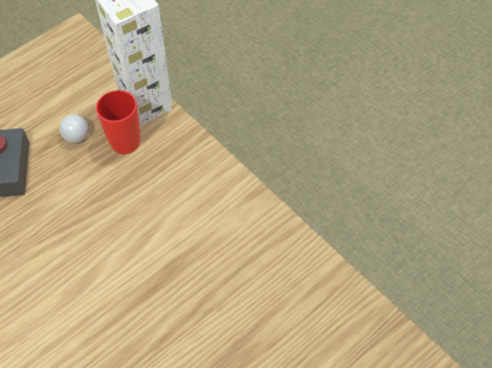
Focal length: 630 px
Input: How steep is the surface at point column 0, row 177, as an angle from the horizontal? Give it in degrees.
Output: 1 deg
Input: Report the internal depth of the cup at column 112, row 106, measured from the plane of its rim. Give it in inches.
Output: 2.9 in
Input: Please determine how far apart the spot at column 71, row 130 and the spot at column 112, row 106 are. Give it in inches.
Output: 2.6 in
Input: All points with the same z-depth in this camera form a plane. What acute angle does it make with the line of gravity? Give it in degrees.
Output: 58 deg
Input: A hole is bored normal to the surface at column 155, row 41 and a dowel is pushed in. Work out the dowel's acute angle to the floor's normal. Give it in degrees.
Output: 90 deg
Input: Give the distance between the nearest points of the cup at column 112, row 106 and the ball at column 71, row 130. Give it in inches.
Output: 1.1 in
